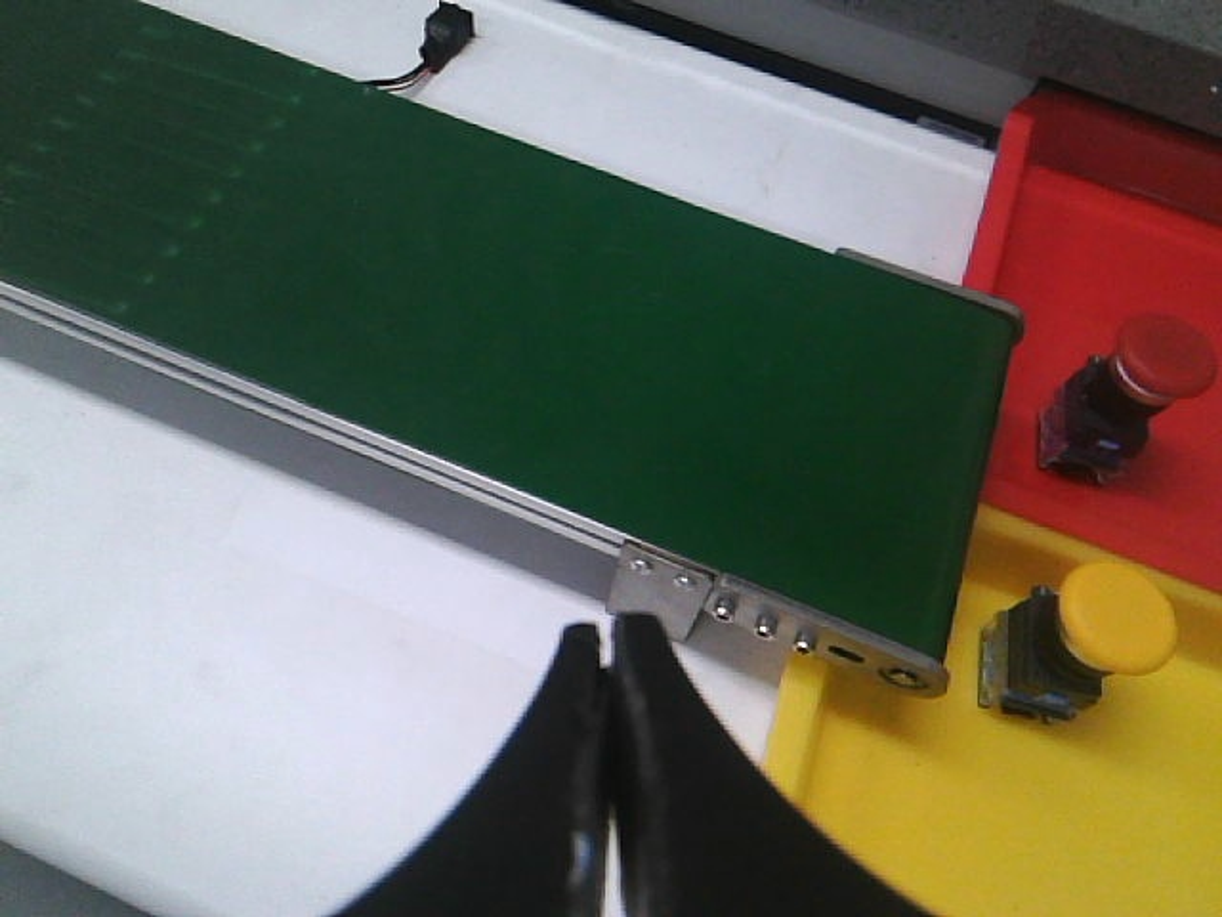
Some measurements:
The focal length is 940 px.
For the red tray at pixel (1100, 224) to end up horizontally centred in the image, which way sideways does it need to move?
left
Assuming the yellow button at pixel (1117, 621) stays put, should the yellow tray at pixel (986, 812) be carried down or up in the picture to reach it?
up
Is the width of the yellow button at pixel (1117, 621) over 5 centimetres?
no
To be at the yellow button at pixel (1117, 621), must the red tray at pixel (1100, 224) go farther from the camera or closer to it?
closer
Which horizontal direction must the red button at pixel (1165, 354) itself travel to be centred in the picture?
left
